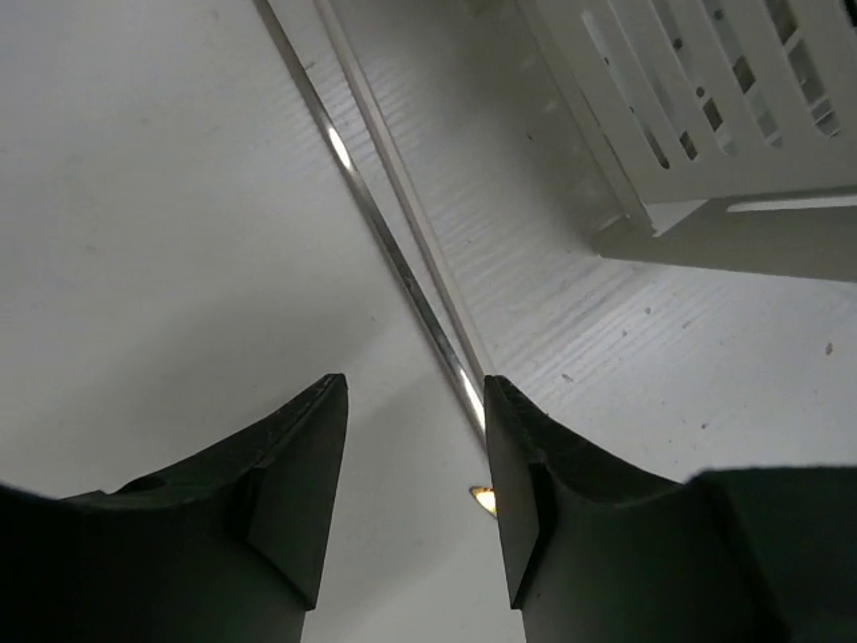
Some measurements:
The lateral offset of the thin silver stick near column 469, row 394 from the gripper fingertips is 2 centimeters right.
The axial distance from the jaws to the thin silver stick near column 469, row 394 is 3 centimeters.
